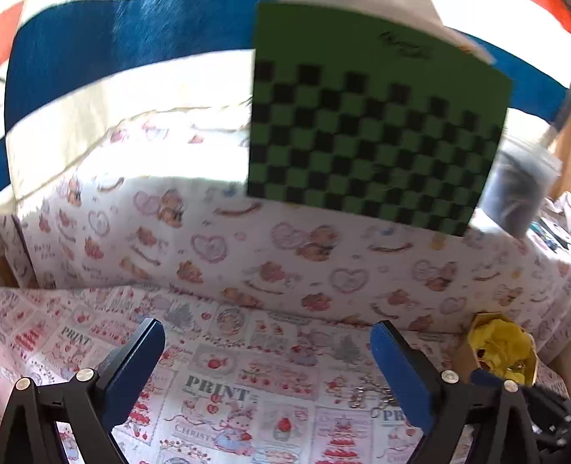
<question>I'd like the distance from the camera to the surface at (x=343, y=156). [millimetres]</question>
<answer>148 mm</answer>
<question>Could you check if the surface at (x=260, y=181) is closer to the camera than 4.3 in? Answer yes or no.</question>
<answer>no</answer>
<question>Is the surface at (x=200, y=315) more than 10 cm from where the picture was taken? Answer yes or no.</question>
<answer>yes</answer>
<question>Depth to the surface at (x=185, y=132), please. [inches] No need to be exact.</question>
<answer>11 in</answer>
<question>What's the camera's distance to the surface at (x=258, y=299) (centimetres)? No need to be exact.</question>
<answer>25 cm</answer>
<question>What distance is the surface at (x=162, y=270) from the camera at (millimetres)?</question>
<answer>248 mm</answer>
